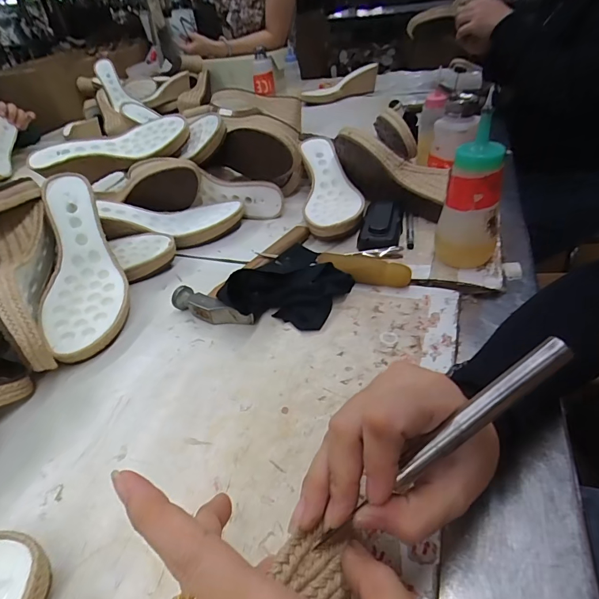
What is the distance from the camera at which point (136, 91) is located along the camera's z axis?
113.4 cm

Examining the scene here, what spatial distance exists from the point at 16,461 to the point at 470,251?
0.460 meters

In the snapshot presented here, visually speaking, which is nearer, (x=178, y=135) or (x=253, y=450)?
(x=253, y=450)

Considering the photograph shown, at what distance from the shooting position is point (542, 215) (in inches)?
37.78

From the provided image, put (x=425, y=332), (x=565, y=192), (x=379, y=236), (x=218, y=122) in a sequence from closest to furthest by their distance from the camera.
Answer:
(x=425, y=332)
(x=379, y=236)
(x=218, y=122)
(x=565, y=192)

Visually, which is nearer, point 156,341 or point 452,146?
point 156,341

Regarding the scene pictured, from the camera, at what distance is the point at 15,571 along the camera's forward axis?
8.41 inches

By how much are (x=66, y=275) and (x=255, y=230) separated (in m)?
0.251

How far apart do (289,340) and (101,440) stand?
0.589ft

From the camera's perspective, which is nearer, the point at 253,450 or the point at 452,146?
the point at 253,450

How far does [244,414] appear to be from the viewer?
0.313 metres

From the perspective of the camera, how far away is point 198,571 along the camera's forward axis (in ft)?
0.434

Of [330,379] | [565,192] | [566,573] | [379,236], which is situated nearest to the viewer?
[566,573]

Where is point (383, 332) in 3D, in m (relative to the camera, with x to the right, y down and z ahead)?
(0.081, 0.032, 0.374)

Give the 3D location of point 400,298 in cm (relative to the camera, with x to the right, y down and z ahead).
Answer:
(10.8, -0.1, 41.4)

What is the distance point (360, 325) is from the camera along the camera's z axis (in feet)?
1.259

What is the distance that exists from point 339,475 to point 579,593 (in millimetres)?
165

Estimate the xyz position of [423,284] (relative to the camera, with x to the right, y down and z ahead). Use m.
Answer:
(0.138, -0.016, 0.429)

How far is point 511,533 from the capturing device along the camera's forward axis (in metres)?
0.244

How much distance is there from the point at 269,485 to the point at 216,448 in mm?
52

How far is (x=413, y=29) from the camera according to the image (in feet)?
2.906

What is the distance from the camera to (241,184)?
0.576 metres

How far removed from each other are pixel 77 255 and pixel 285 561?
1.296 ft
